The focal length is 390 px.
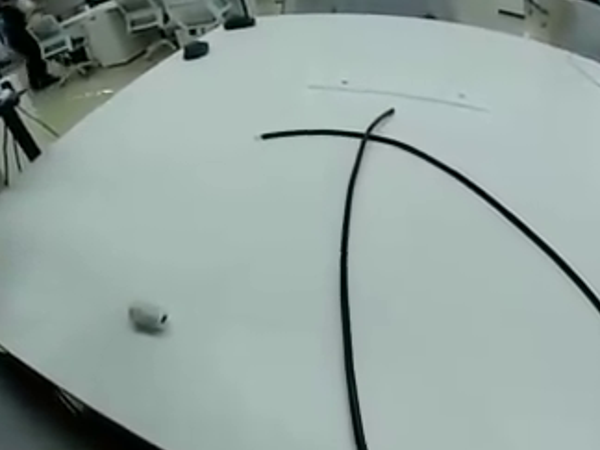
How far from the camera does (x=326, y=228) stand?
1.232ft

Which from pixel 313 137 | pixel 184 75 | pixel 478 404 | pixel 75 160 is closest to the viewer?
pixel 478 404

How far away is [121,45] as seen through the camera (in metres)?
3.788

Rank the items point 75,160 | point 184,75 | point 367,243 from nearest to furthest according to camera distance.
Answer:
point 367,243 < point 75,160 < point 184,75

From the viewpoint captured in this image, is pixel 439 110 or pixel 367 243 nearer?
pixel 367 243

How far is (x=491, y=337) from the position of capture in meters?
0.273

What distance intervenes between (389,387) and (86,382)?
0.787ft

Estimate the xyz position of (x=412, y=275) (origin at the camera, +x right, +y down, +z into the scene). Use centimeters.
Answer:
(9.7, 3.8, 32.6)

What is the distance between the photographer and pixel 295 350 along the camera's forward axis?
279mm

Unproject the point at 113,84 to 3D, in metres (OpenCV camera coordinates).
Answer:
(-1.746, -1.502, 3.462)

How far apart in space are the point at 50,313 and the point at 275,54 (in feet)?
2.293

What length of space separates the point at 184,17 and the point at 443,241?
10.596 ft

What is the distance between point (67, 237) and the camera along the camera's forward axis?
1.360ft

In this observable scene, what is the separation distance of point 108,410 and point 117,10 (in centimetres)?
464.1

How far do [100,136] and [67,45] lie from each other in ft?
15.291

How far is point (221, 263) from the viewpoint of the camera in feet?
1.161

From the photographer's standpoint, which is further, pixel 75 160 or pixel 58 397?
pixel 75 160

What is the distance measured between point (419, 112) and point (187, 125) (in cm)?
35.2

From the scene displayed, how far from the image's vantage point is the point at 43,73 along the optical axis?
13.349 ft

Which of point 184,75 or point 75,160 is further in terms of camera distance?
point 184,75

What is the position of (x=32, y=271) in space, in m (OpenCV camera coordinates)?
(-0.308, 0.045, 0.377)

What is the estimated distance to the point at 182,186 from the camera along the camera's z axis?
45.7 cm

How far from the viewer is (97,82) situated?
370.5 cm
